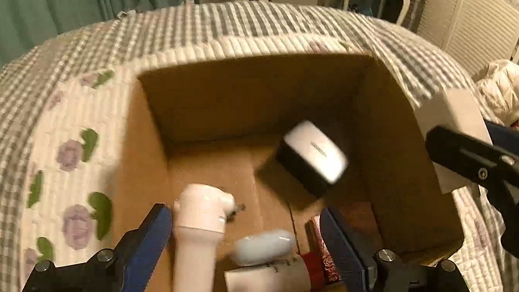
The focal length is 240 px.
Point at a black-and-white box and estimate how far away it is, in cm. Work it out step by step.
Pixel: (312, 157)
Edges: (287, 133), (336, 182)
Span in pixels = √((336 − 287)² + (182 − 133)²) = 69 px
Actual span ≈ 6.5 cm
Depth = focal length × actual span / span in pixels = 240 × 6.5 / 69 = 22.6 cm
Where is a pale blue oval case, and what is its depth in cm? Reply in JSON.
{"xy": [264, 246], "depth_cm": 16.4}
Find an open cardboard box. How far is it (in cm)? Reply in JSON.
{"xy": [401, 136], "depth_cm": 17.1}
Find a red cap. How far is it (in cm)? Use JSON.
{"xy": [314, 270], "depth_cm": 16.2}
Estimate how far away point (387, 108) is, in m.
0.185
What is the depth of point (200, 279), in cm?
16.1
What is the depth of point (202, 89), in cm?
19.4
